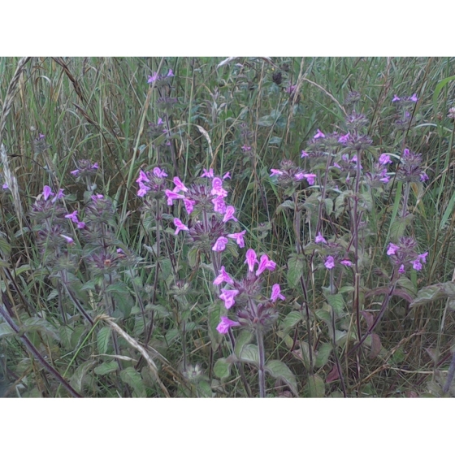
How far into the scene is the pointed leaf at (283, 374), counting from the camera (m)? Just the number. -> 0.620
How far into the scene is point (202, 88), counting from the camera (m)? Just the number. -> 0.770
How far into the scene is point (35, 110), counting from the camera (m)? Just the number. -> 0.762
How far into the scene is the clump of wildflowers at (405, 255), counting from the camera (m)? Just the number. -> 0.686
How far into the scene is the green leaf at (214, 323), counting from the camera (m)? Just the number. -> 0.656
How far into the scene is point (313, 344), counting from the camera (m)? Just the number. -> 0.723
